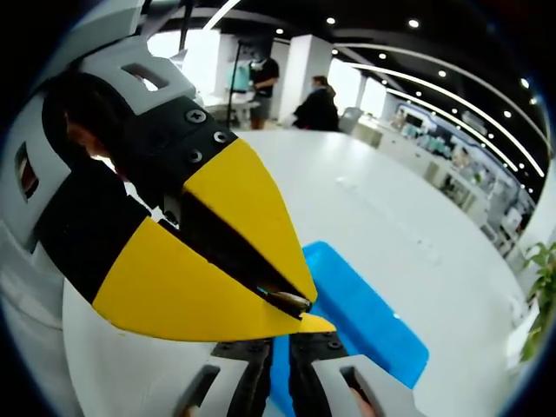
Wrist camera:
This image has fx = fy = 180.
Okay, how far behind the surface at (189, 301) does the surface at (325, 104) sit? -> about 1.36 m
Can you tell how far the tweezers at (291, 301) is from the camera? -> about 0.05 m
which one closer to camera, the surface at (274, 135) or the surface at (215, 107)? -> the surface at (274, 135)
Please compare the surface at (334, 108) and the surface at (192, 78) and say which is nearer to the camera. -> the surface at (334, 108)
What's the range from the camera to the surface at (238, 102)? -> about 1.64 m
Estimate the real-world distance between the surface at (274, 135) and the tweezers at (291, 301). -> about 0.71 m
